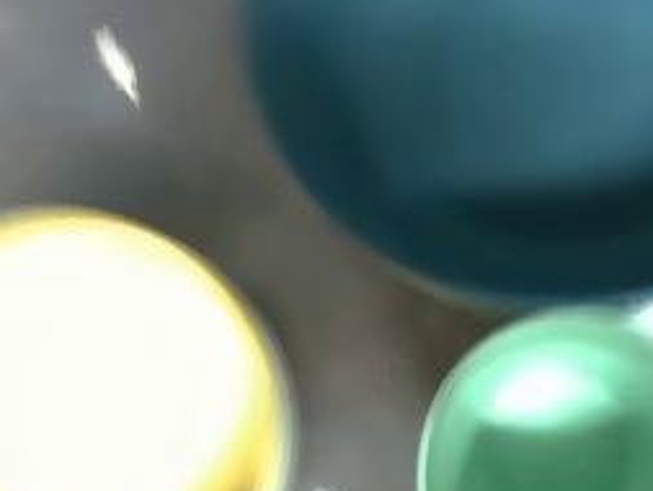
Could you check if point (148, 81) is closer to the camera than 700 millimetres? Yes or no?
Yes.
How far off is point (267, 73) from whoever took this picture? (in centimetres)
Approximately 22.9 centimetres.
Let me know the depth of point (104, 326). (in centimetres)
Approximately 30.0 centimetres.
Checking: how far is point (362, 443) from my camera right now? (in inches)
Approximately 11.6 inches.
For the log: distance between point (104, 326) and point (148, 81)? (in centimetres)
Approximately 10.1 centimetres.
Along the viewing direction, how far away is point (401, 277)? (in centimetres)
Approximately 30.3 centimetres.
